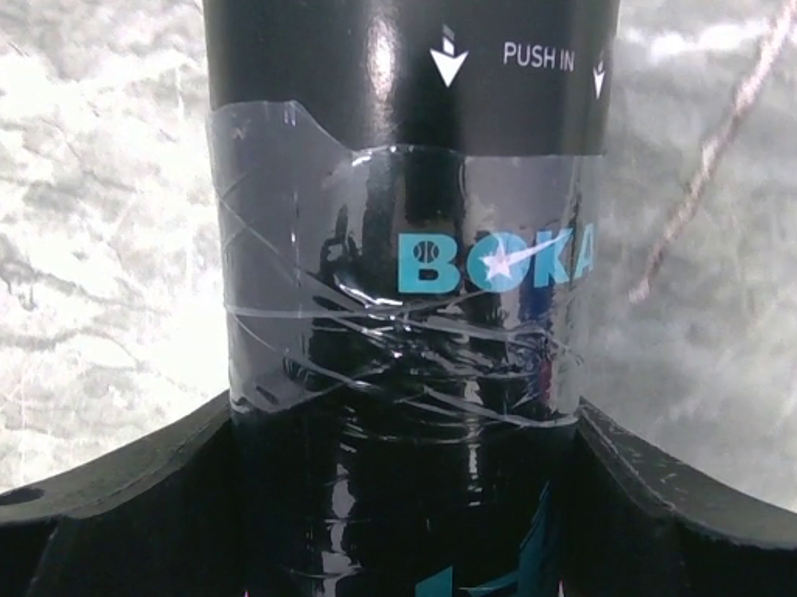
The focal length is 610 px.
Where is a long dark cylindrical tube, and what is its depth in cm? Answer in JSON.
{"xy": [410, 90], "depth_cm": 6.9}
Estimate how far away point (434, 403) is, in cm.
8.1
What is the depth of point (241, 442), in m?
0.10
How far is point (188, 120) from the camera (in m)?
0.14
